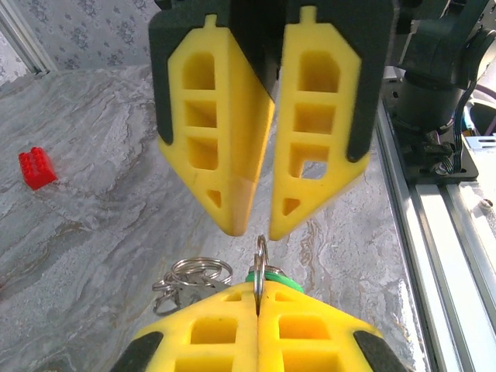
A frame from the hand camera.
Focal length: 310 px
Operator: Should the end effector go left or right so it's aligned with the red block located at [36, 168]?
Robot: Left, as far as I can tell.
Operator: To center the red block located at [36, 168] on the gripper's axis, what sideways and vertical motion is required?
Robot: Shift 29.1 cm left and 7.9 cm down.
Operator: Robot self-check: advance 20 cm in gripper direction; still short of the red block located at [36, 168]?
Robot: Yes
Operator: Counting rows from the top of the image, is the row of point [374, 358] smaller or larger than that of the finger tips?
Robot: The row number is larger for point [374, 358].
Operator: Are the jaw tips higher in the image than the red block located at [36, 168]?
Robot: No.
